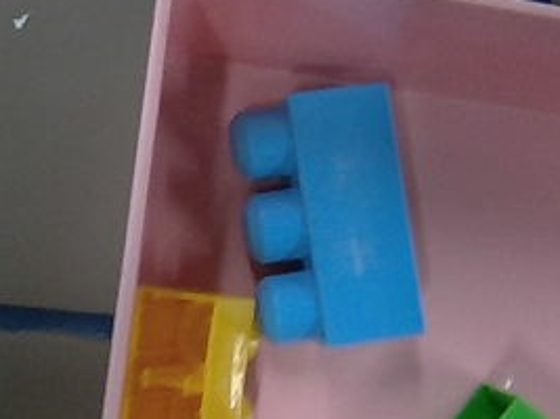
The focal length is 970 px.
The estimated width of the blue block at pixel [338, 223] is 0.058 metres.
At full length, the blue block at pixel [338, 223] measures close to 0.092 metres.
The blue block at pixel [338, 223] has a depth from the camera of 0.351 metres.
